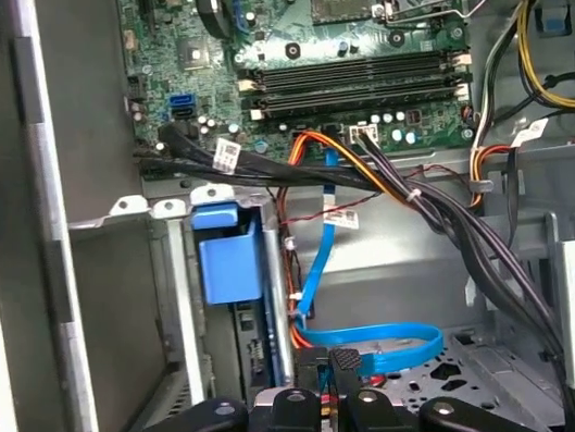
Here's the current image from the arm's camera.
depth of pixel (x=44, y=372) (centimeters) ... 16.2
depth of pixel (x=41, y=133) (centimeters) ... 16.2
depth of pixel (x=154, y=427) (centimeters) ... 10.3
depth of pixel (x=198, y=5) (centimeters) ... 24.0
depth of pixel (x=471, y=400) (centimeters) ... 24.8
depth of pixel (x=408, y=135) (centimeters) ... 30.0
